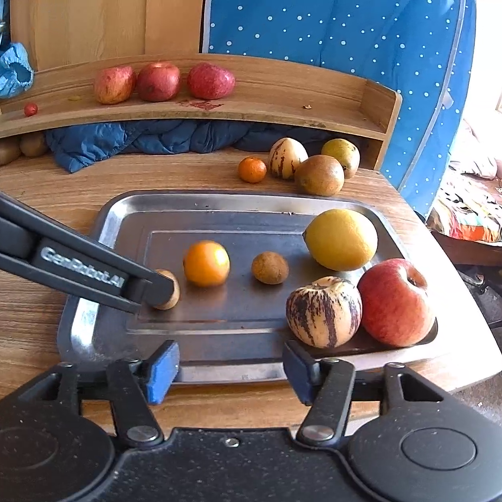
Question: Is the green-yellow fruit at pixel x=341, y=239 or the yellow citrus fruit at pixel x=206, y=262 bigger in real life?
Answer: The green-yellow fruit.

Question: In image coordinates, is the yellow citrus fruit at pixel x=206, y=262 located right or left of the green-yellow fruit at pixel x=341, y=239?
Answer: Left.

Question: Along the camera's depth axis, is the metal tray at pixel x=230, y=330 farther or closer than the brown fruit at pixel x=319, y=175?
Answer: Closer.

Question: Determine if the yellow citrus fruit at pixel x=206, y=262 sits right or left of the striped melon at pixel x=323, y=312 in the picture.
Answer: Left.

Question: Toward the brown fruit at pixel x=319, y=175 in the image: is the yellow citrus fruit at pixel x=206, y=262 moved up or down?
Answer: Up.

